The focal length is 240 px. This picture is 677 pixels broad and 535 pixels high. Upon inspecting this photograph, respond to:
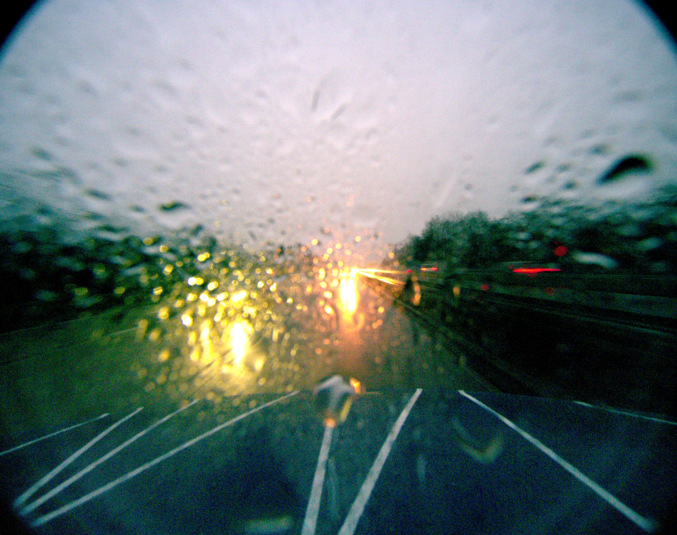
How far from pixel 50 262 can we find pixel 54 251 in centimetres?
62

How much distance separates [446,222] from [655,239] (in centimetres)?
4547

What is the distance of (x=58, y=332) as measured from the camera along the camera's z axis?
7193 mm

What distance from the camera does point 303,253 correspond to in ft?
237

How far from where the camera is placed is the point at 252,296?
919 centimetres

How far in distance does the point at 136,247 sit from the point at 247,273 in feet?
49.1

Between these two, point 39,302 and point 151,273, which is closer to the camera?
point 39,302

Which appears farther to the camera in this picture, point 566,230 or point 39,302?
point 566,230

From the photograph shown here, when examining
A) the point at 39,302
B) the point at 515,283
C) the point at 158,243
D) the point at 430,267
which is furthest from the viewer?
the point at 430,267

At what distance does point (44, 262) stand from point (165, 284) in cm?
629

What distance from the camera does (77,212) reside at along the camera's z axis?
11.7 metres

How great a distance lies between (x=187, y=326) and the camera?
294 inches

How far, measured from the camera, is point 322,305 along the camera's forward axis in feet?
34.7

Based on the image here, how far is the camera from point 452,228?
171ft

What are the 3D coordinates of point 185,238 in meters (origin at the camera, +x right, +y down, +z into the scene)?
(-15.21, -3.06, 23.38)

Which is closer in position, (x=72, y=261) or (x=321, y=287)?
(x=72, y=261)

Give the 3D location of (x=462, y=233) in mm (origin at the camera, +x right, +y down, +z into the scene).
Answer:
(26580, -7972, 51697)

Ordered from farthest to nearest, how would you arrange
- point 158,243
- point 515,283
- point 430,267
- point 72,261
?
point 430,267, point 158,243, point 72,261, point 515,283

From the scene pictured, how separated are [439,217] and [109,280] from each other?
3084 inches

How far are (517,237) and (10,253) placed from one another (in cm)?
5899

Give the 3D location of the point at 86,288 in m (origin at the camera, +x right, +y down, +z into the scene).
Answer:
(-12.50, 0.92, 11.71)

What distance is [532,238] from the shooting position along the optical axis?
1685 inches

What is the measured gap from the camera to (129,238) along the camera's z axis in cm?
1658
